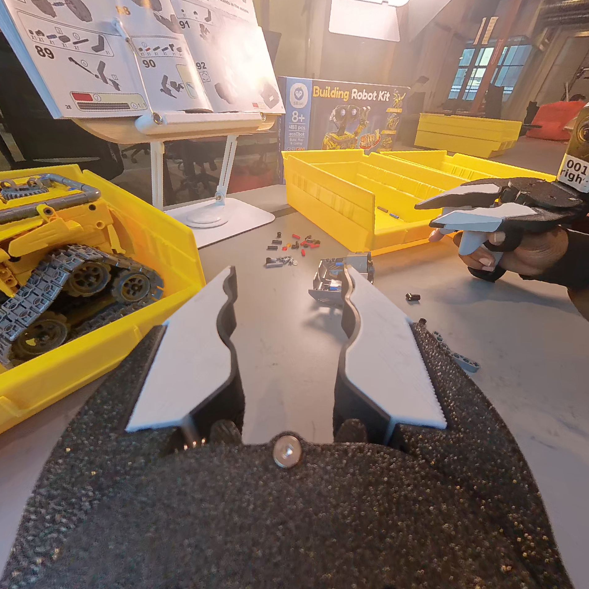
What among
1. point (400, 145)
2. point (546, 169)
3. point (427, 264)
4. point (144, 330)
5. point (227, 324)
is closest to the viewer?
point (227, 324)

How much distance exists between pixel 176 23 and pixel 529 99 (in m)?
6.553

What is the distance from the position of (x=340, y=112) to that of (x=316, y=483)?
2.419ft

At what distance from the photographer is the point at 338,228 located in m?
0.414

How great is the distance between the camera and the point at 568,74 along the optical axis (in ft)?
13.284

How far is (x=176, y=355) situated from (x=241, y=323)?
192mm

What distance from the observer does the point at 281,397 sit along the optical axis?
206 millimetres

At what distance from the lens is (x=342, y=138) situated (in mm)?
638

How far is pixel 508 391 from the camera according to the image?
8.75 inches

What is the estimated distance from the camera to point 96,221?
22.4 cm

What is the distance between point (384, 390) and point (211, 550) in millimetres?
50

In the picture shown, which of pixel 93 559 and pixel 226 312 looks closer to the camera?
pixel 93 559

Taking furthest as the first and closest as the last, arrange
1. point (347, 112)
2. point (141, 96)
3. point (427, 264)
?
point (347, 112)
point (427, 264)
point (141, 96)

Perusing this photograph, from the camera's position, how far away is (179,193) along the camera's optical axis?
7.054 ft

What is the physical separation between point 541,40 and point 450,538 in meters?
7.234

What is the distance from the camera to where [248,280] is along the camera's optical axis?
330 millimetres

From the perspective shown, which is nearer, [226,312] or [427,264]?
[226,312]

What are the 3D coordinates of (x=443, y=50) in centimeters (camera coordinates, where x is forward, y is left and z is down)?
(128.5, -76.9, -126.2)

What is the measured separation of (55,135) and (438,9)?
2.161 metres

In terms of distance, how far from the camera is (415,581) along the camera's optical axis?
3.7cm

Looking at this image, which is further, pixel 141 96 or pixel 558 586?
pixel 141 96

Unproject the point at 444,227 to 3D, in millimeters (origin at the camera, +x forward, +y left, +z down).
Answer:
(265, -159, -72)

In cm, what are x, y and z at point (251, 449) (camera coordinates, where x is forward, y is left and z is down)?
(5.4, 0.9, 3.3)
